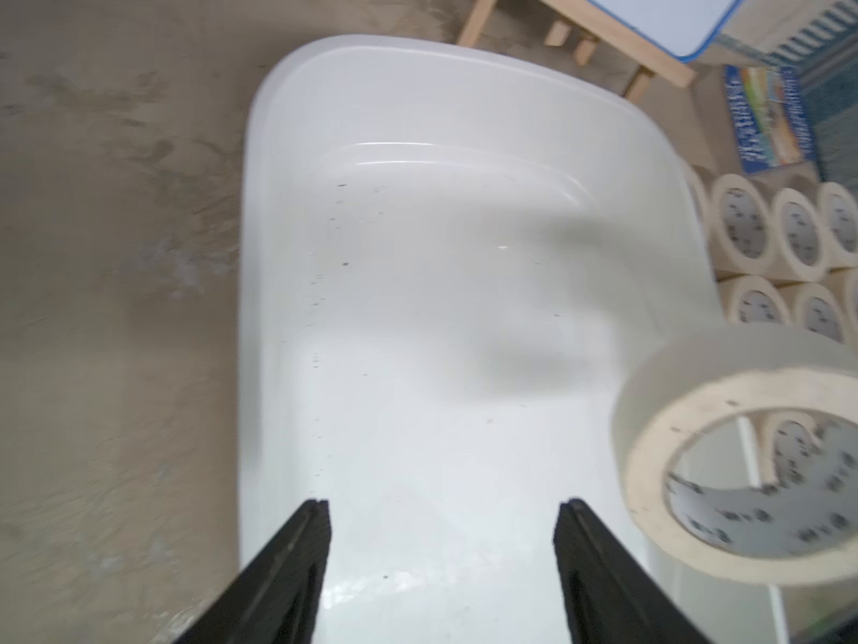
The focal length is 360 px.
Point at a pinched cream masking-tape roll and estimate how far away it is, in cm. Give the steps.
Pixel: (808, 531)
Edges: (706, 572), (842, 347)
Span in the image = sqrt((842 - 706)^2 + (572 - 347)^2) = 263 px
Actual span: about 10.7 cm
Distance from the camera = focal length * actual span / span in the image = 360 * 10.7 / 263 = 14.6 cm
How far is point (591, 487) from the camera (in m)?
0.303
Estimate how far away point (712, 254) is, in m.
0.392
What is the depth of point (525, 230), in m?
0.324
